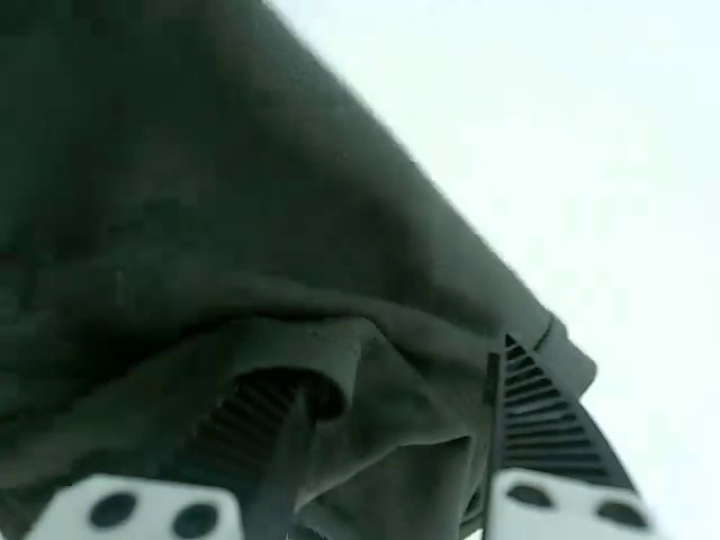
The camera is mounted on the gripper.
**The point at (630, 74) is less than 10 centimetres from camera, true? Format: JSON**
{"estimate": false}

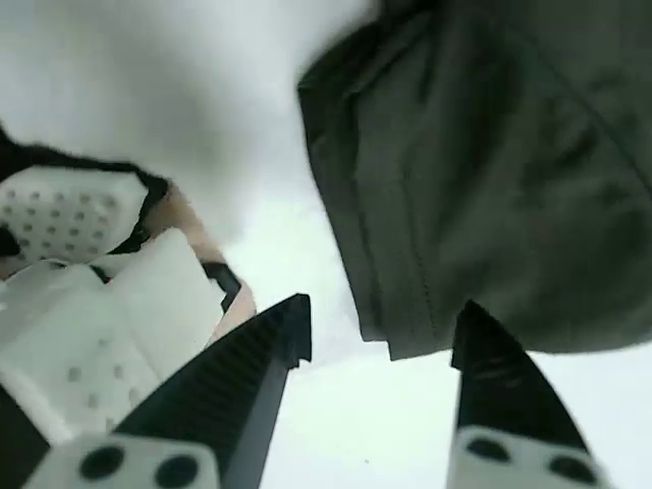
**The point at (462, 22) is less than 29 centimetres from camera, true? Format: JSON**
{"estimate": true}

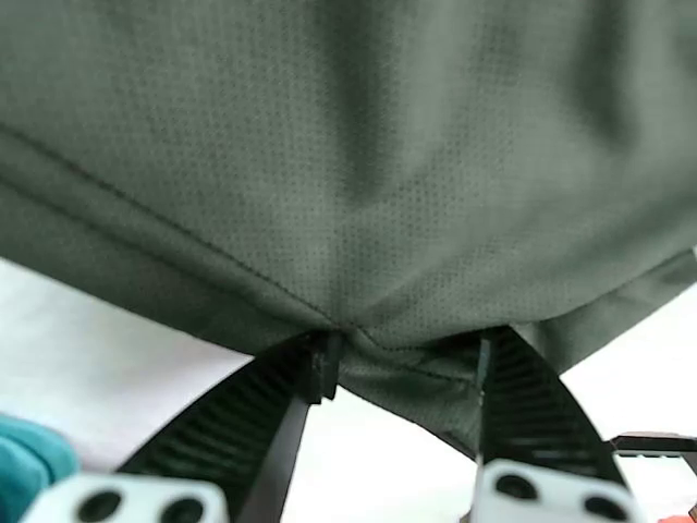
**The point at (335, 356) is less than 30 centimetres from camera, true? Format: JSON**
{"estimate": true}

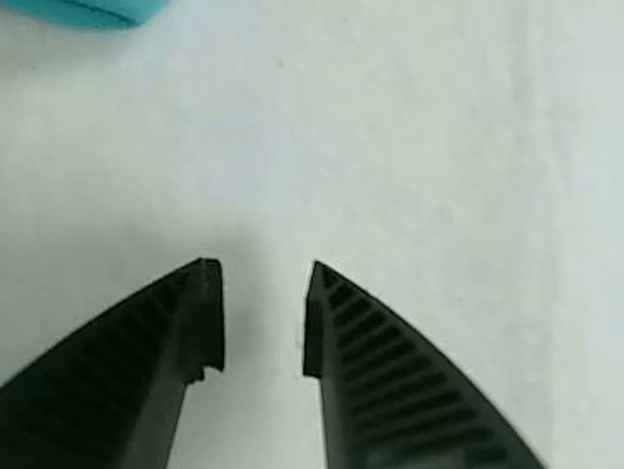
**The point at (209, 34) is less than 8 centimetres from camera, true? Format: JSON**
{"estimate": false}

